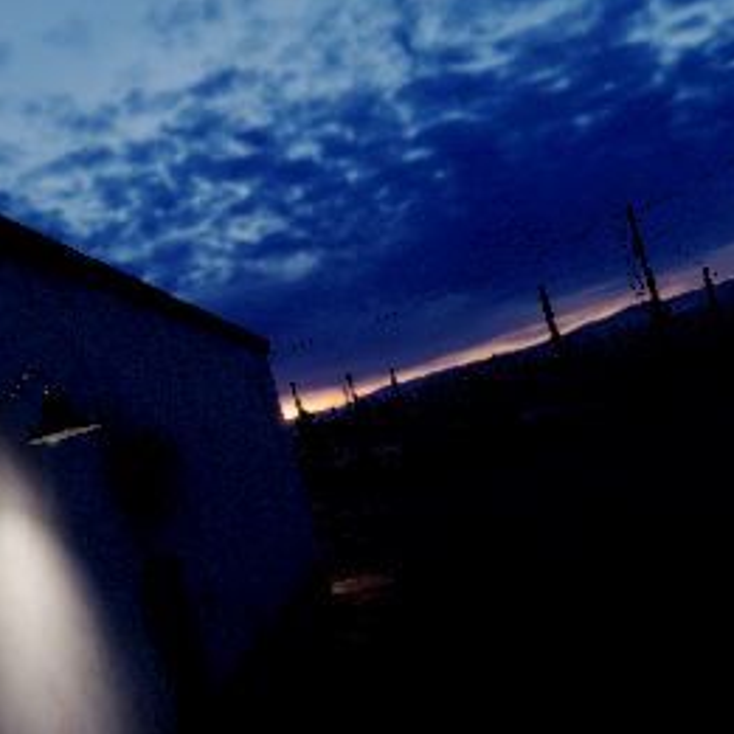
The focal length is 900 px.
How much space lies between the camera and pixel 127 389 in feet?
27.7

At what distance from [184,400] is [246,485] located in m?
2.35

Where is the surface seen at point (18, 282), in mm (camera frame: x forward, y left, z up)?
(6649, 2624, 633)

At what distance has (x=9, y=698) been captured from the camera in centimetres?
483

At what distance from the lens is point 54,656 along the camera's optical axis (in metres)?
5.49

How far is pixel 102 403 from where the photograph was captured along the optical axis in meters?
7.67

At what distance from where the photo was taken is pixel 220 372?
12.8 m

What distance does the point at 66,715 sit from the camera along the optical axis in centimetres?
540

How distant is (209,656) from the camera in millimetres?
8537

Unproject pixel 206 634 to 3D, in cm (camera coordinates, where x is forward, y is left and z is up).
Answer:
(866, 159, -264)

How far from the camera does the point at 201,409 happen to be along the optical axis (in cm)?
1102

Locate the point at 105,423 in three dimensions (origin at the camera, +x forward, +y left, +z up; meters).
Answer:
(7.60, 2.26, -0.48)

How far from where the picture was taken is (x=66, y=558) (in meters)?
6.06
